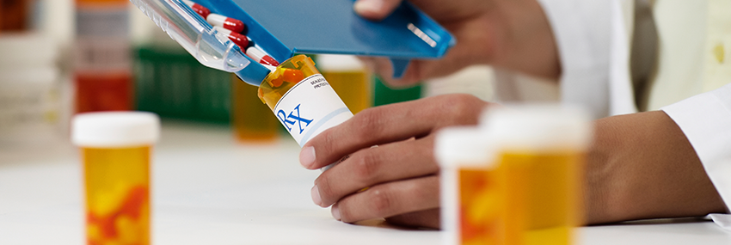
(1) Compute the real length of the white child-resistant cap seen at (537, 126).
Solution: around 4.2 cm
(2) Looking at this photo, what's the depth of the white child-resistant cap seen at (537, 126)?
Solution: around 38.9 cm
